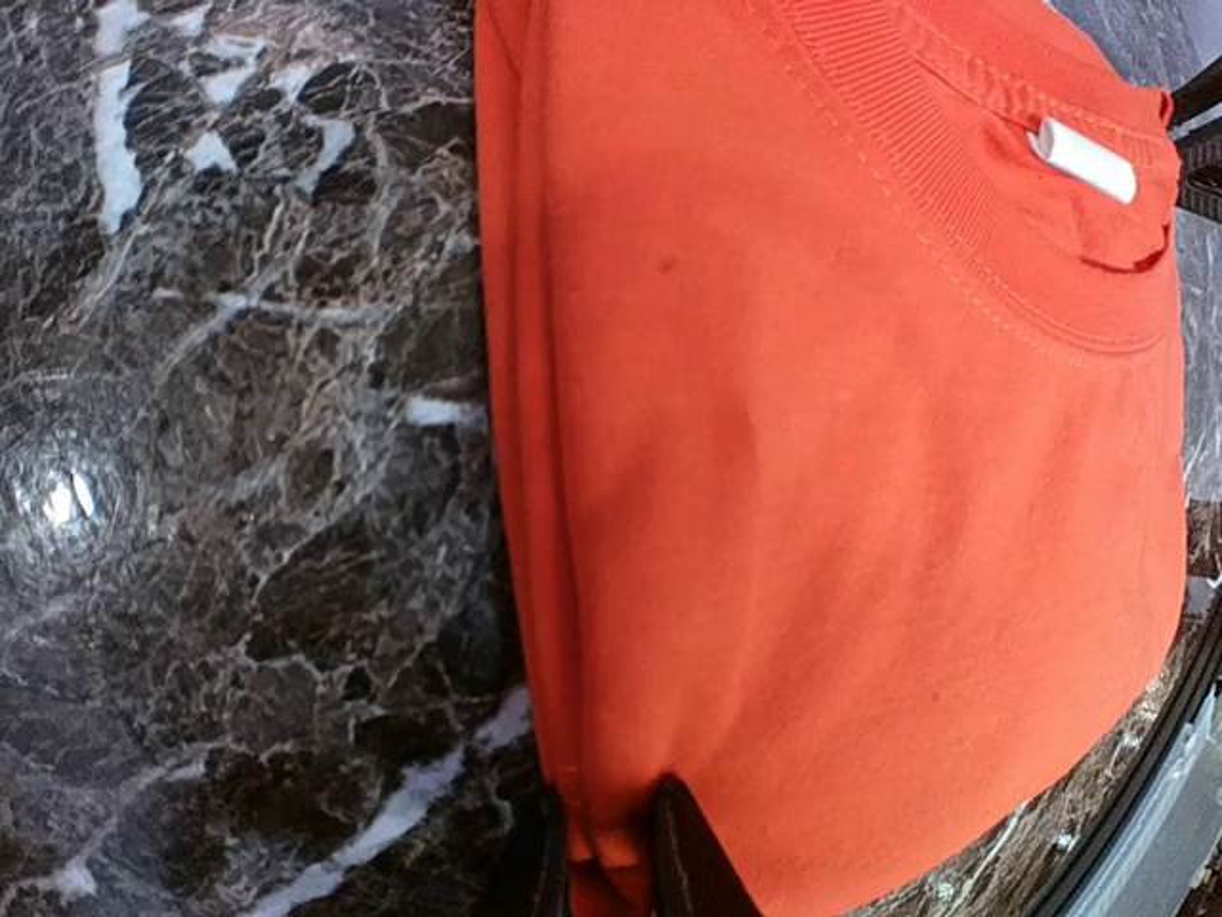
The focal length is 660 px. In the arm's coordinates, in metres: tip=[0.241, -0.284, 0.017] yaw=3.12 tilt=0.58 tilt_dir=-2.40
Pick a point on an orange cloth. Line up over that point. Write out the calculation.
Orange cloth: pixel (837, 363)
Where the gripper would land: (594, 791)
Offset right in the picture ≈ 0.029 m
Offset up in the picture ≈ 0.067 m
Picture right, in the arm's axes = (cos(yaw), sin(yaw)) = (cos(3.12), sin(3.12)) = (-1.000, 0.022)
Picture up, in the arm's axes = (-sin(yaw), cos(yaw)) = (-0.022, -1.000)
Move = offset right * picture right + offset up * picture up = 0.029 * (-1.000, 0.022) + 0.067 * (-0.022, -1.000) = (-0.030, -0.066) m
New position = tip + move = (0.241, -0.284) + (-0.030, -0.066) = (0.211, -0.350) m
Distance to move = sqrt((-0.030)^2 + (-0.066)^2) = 0.072 m
Already lined up (within 0.02 m)? 0.072 >= 0.02, so no
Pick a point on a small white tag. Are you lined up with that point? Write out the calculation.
Small white tag: pixel (1058, 144)
Where the gripper would land: (594, 791)
Offset right in the picture ≈ 0.083 m
Offset up in the picture ≈ 0.113 m
Picture right, in the arm's axes = (cos(yaw), sin(yaw)) = (cos(3.12), sin(3.12)) = (-1.000, 0.022)
Picture up, in the arm's axes = (-sin(yaw), cos(yaw)) = (-0.022, -1.000)
Move = offset right * picture right + offset up * picture up = 0.083 * (-1.000, 0.022) + 0.113 * (-0.022, -1.000) = (-0.085, -0.111) m
New position = tip + move = (0.241, -0.284) + (-0.085, -0.111) = (0.156, -0.395) m
Distance to move = sqrt((-0.085)^2 + (-0.111)^2) = 0.140 m
Lined up (within 0.02 m)? 0.140 >= 0.02, so no
